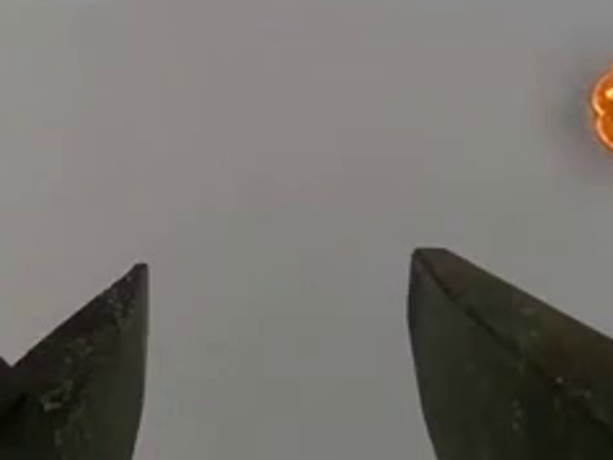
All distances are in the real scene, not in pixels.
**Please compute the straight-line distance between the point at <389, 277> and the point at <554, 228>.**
About 1.3 inches apart.

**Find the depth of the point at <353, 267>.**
The camera is 6.8 inches from the point at <353, 267>.

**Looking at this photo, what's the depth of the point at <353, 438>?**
Close to 6.7 inches.

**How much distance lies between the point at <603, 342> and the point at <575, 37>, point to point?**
My estimate is 4.3 inches.

